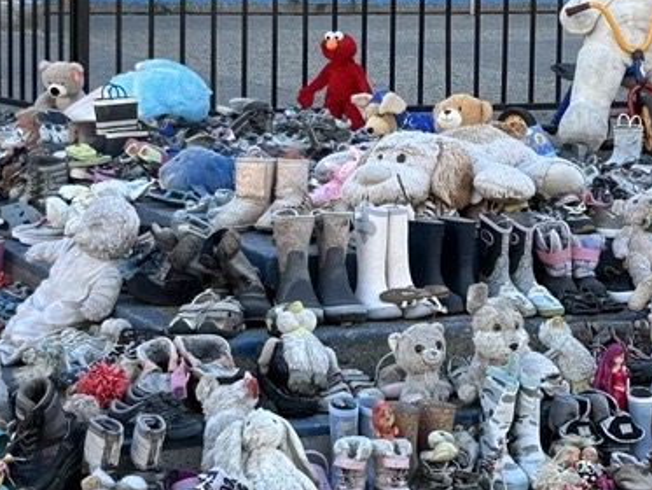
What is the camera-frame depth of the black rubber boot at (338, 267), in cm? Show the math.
Edges: (328, 209), (343, 320)
Actual size across the line of sight ≈ 31.5 cm
Size in pixels = √((343 - 328)² + (320 - 209)²) = 112 px
Focal length ≈ 1840 px
Depth = focal length × actual size / size in pixels = 1840 × 31.5 / 112 = 517.5 cm
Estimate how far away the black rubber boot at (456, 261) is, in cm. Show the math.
Edges: (463, 217), (463, 305)
Actual size across the line of sight ≈ 25.4 cm
Size in pixels = 305 - 217 = 88 px
Depth = focal length × actual size / size in pixels = 1840 × 25.4 / 88 = 531.1 cm
